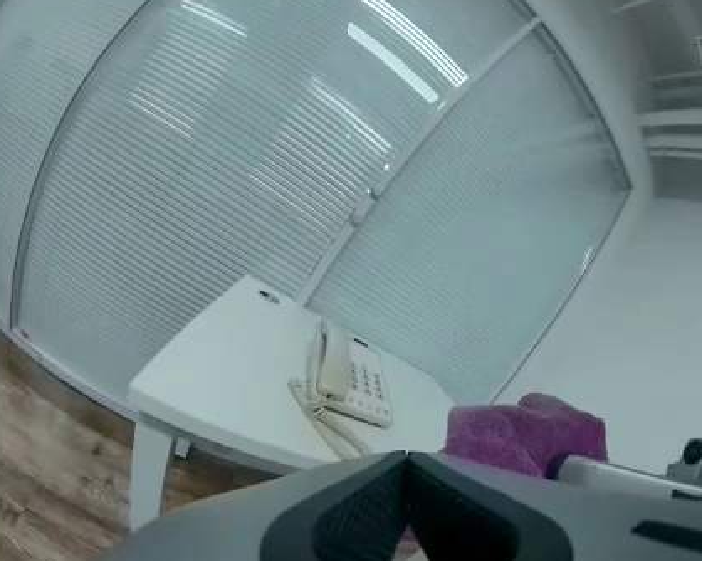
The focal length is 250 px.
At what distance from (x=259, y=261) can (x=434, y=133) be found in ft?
2.331

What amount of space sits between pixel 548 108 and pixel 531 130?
0.575 feet

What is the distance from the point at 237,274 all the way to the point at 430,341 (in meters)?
0.741

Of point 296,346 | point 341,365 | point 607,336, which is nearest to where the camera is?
point 341,365

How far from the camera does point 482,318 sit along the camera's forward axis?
3.186 feet

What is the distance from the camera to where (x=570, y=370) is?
2.756 feet

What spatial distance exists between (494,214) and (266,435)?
3.315 ft

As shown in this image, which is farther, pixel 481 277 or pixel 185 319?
pixel 481 277

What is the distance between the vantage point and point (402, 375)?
0.781m

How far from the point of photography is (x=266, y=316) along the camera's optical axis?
592 millimetres

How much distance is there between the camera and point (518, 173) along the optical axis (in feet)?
2.843

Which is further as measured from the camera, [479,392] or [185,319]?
[479,392]

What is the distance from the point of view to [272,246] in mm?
809

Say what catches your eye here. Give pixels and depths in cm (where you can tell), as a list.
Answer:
- telephone [341,377]: 39.4 cm
- cloth [528,434]

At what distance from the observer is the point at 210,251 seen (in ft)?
2.572

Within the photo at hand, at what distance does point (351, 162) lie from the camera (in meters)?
0.792

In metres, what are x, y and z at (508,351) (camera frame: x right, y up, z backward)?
(0.748, -0.330, -1.025)

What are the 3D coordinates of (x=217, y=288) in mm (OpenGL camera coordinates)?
(-425, -14, -803)
